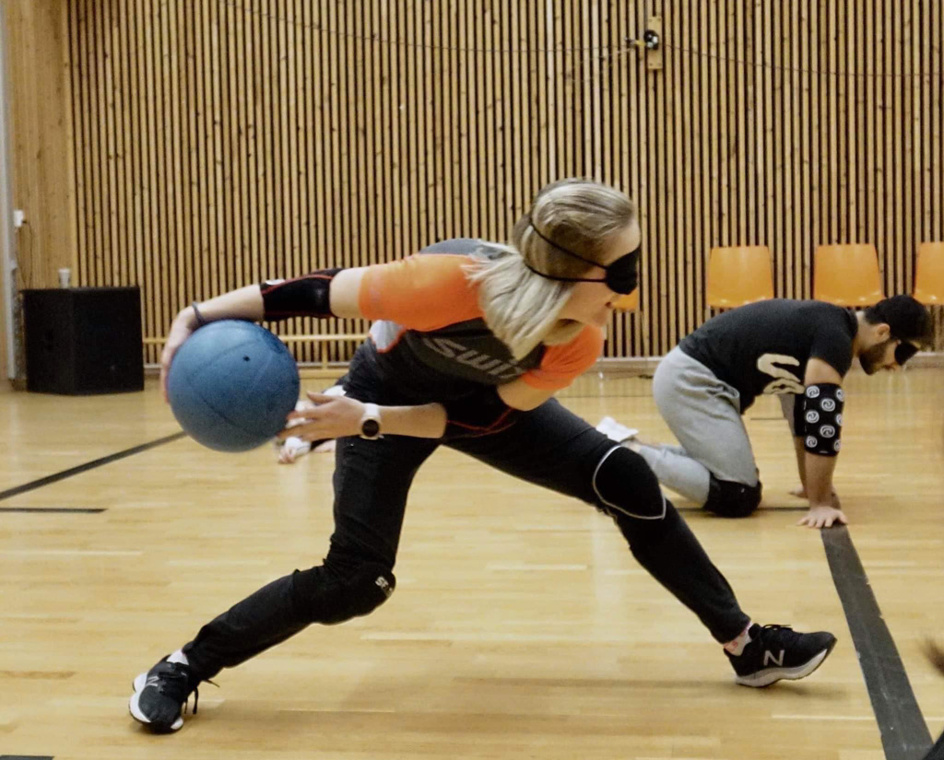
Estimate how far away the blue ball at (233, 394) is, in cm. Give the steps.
Opposite edges: (166, 385), (300, 385)
Real size ≈ 28.2 cm
Size in pixels = 300 − 166 = 134 px
Focal length ≈ 1200 px
Distance from the camera = focal length × real size / size in pixels = 1200 × 28.2 / 134 = 252.5 cm
